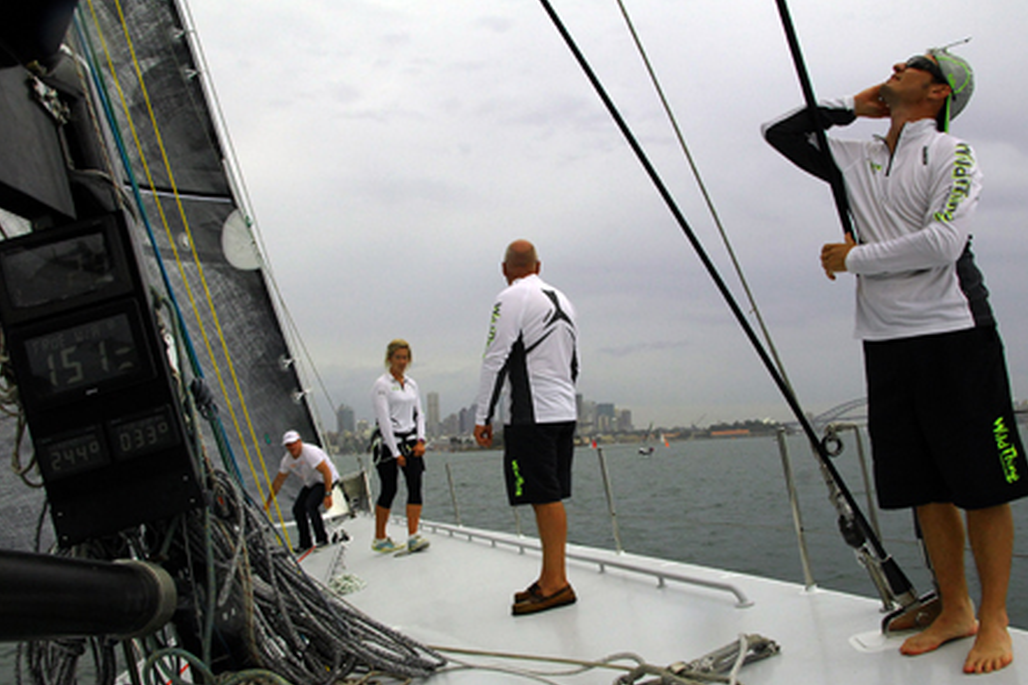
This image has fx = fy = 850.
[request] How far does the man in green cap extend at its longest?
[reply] Roughly 1.83 m
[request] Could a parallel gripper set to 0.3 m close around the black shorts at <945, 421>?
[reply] No
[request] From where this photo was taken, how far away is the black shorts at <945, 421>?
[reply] Roughly 2.47 m
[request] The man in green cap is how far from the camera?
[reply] Roughly 2.52 m
